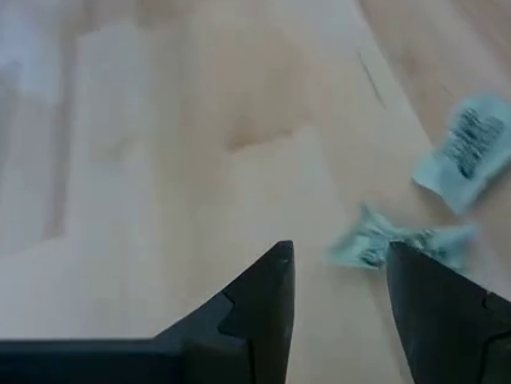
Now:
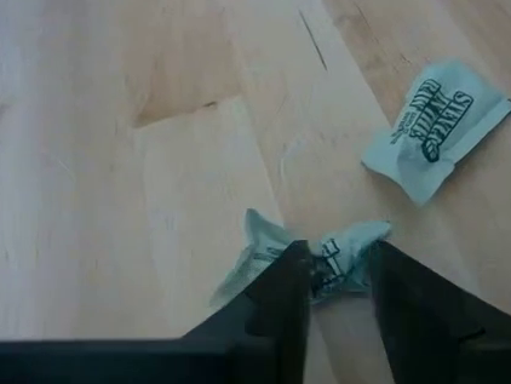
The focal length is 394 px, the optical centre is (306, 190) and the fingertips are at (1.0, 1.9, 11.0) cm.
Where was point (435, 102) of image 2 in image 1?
[471, 127]
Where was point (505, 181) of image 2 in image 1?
out of view
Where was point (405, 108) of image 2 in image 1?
[446, 133]
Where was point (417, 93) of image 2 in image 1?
[456, 121]
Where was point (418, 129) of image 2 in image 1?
[456, 150]
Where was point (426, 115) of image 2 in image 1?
[464, 139]
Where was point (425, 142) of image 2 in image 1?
[462, 161]
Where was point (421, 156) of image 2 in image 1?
[459, 174]
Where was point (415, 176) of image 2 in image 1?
[455, 190]
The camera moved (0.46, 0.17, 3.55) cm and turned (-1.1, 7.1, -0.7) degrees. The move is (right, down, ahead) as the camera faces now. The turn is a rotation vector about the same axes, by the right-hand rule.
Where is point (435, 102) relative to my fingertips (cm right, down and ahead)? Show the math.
Same point in image 1: (471, 127)
Lens distortion: small
Corrected for the turn = (471, 127) rotated by (1.1, -7.1, 0.7) degrees = (417, 124)
Shift in y = 124 − 102 = 22 px
Pixels from centre = 124 − 190 = -66 px
Depth = (focal length × move down − pixels from centre × move ahead) / shift = (394 × 0.17 − (-66) × 3.55) / 22 = (66.98 − (-234.3)) / 22 = 301.28 / 22 = 13.7 cm
Right of the camera = (x − centre x) × depth / focal length = (435 − 306) × 13.7 / 394 = 4.5 cm
Down from the camera = (y − centre y) × depth / focal length = (102 − 190) × 13.7 / 394 = -3.1 cm
From the fingertips = (right, down, depth) − fingertips = (4.5, -3.1, 13.7) − (1.0, 1.9, 11.0) = (3.5, -5.0, 2.7) cm
Is that point where the fingertips would close? no
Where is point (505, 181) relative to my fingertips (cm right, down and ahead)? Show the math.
Same point in image 1: out of view, so can't triangulate
Estimated depth ≈ 12.3 cm
Right of the camera = (x − centre x) × depth / focal length = (505 − 306) × 12.3 / 394 = 6.2 cm
Down from the camera = (y − centre y) × depth / focal length = (181 − 190) × 12.3 / 394 = -0.3 cm
From the fingertips = (right, down, depth) − fingertips = (6.2, -0.3, 12.3) − (1.0, 1.9, 11.0) = (5.2, -2.2, 1.3) cm
Is that point where the fingertips would close? no
